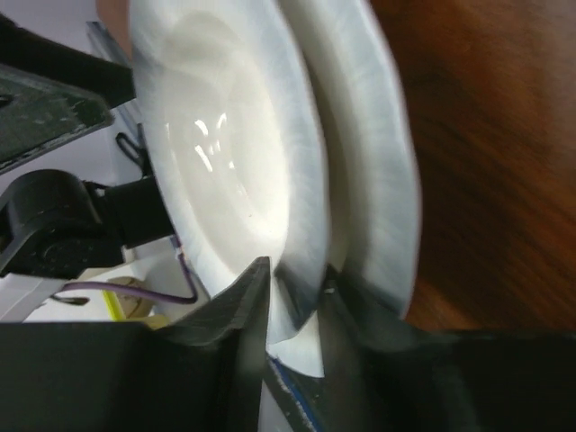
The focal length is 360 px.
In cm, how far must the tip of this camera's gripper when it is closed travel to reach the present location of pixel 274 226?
3.8

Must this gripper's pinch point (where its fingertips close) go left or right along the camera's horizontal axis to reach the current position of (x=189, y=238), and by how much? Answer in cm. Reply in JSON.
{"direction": "left", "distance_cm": 6.8}

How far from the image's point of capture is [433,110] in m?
0.12

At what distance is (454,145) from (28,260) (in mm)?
307

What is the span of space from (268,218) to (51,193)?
206mm

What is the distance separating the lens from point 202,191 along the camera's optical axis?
22.0 centimetres

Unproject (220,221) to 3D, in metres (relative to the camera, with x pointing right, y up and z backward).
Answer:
(-0.045, 0.000, -0.217)

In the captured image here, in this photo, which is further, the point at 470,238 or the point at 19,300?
the point at 19,300

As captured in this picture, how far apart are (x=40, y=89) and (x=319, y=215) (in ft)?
0.41

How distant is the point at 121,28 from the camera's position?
0.37m

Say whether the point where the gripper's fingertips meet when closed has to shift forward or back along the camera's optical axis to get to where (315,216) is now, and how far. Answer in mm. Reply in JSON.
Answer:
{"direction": "back", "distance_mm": 42}

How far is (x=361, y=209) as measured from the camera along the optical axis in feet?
0.33

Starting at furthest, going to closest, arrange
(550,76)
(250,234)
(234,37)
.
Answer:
(250,234)
(234,37)
(550,76)

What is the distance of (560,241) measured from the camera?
10.2 centimetres

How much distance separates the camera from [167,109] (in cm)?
20.2

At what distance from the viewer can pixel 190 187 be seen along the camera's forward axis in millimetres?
224

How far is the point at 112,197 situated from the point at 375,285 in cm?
28.9

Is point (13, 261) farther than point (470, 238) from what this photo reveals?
Yes

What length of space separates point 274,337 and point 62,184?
0.24 meters

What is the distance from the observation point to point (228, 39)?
146mm

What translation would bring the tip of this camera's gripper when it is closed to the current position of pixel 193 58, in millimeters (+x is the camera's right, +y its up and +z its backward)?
(-48, 96, -20)

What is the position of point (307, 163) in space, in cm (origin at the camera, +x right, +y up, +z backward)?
(0.3, 1.7, -10.2)

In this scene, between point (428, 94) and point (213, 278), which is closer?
point (428, 94)

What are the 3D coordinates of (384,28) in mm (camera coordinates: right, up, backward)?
(32, 69, -125)

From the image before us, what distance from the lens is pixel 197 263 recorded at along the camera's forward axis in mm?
230

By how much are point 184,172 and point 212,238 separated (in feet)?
0.15

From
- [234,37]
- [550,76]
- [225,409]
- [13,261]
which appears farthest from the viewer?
[13,261]
